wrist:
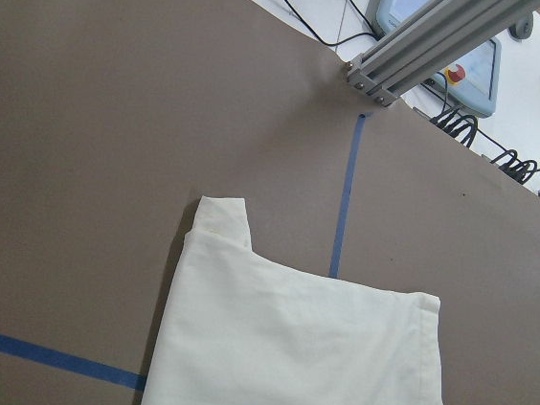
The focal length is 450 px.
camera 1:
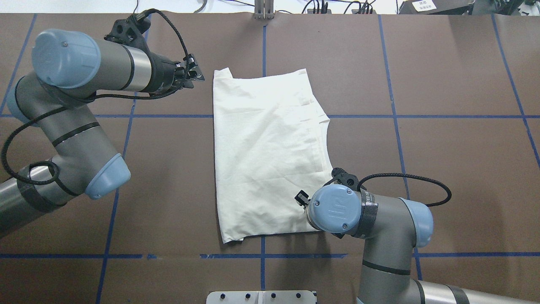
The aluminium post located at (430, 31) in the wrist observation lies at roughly 17.7 inches from the camera.
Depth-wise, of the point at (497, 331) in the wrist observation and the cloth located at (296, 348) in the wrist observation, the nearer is the cloth located at (296, 348) in the wrist observation.
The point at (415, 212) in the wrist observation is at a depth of 21.1 inches.
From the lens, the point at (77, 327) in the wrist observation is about 12.2 inches away.
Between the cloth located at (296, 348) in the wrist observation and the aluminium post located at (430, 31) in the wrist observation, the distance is 13.2 inches.
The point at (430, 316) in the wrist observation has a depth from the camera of 19.4 inches.
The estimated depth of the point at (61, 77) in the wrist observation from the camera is 14.0 inches.
